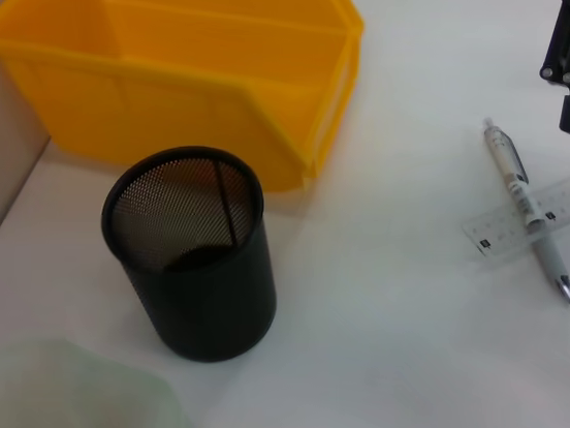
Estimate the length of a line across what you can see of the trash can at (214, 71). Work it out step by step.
True size: about 24.5 cm
Endpoints: (5, 71), (358, 71)
Size in the image = 358 - 5 = 353 px
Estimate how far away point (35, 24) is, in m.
0.435
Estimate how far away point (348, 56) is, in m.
0.438
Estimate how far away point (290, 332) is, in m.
0.382
